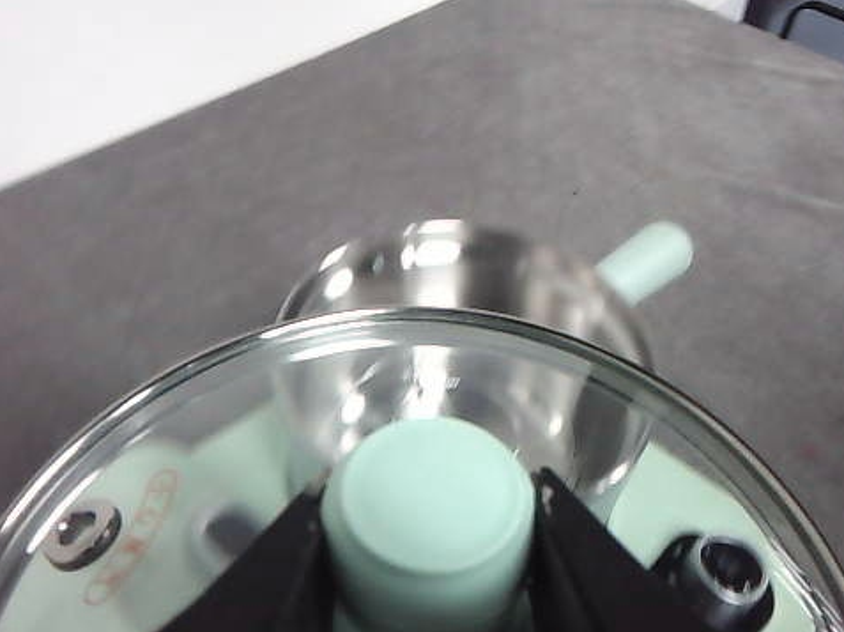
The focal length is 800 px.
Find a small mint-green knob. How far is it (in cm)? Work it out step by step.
Position in the image: (427, 507)
Endpoints: (328, 541), (531, 527)
Size in pixels = √((531 - 328)² + (541 - 527)²) = 203 px
True size ≈ 2.6 cm
Distance = focal length · true size / size in pixels = 800 · 2.6 / 203 = 10.2 cm
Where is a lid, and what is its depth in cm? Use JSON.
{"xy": [163, 489], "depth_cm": 17.8}
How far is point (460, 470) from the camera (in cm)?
11.3
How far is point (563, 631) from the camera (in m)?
0.088
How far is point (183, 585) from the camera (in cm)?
17.6
